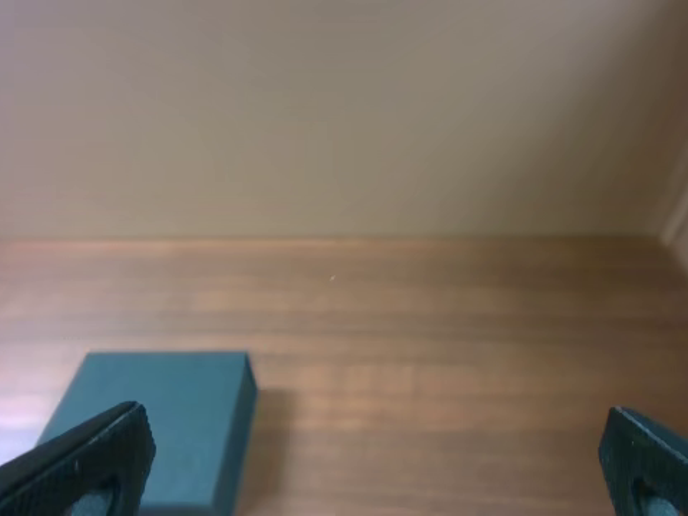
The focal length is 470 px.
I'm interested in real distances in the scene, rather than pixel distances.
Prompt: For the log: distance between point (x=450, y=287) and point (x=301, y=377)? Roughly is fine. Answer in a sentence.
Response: The direct distance between point (x=450, y=287) and point (x=301, y=377) works out to 29 centimetres.

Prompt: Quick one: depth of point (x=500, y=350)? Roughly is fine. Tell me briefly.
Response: The distance between the lens and point (x=500, y=350) is 66 centimetres.

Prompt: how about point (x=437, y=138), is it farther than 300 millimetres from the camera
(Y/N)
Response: Y

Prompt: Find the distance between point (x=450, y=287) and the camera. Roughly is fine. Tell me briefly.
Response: Along the camera's viewing axis, point (x=450, y=287) is 76 centimetres out.

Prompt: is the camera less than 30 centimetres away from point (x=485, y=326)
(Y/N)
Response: N

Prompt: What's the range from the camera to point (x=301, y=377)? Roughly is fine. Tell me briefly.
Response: In camera coordinates, point (x=301, y=377) has a depth of 65 centimetres.

